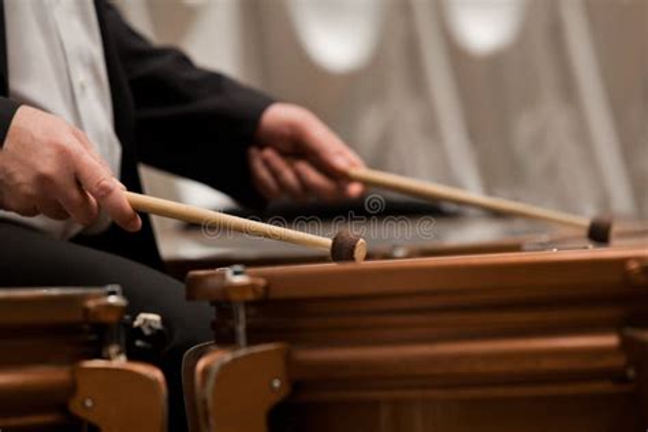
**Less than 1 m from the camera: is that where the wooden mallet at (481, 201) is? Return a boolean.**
False

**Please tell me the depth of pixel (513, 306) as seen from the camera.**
1.11 m.

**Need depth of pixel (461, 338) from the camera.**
1.11 m.

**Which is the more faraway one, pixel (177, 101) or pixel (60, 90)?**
Pixel (177, 101).

